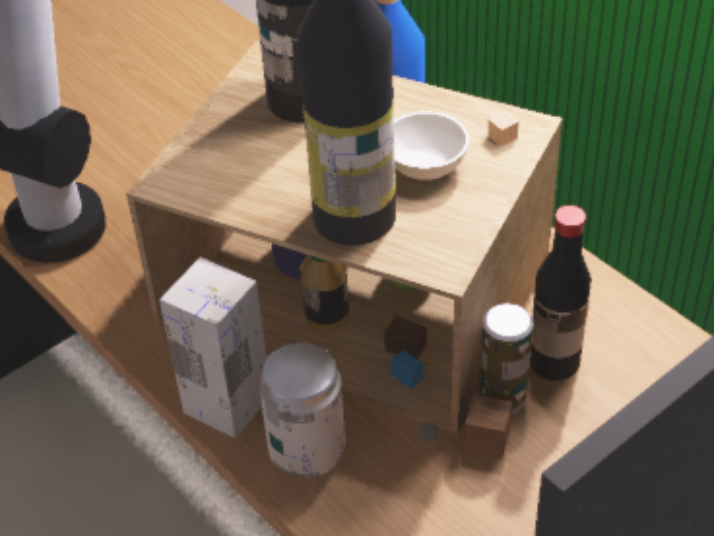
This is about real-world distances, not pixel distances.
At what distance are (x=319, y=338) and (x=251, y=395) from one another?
0.133 metres

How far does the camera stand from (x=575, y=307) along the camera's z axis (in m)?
1.414

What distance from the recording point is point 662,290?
6.512 feet

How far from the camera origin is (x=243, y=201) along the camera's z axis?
140.2 cm

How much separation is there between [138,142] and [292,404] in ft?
2.090

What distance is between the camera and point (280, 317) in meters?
1.572

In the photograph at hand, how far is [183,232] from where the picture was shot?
1550mm

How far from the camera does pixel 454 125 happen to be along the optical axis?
4.683 feet

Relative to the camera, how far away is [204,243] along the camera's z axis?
1.611 metres

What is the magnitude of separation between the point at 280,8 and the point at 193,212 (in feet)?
0.767

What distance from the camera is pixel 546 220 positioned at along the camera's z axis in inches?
61.33

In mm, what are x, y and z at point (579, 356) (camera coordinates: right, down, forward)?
(253, 101, 1487)

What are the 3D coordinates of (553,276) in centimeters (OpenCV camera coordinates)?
(21.0, 0.9, 139.4)

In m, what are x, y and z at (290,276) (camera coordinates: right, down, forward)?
(-0.083, 0.011, 1.620)

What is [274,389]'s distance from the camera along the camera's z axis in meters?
1.329
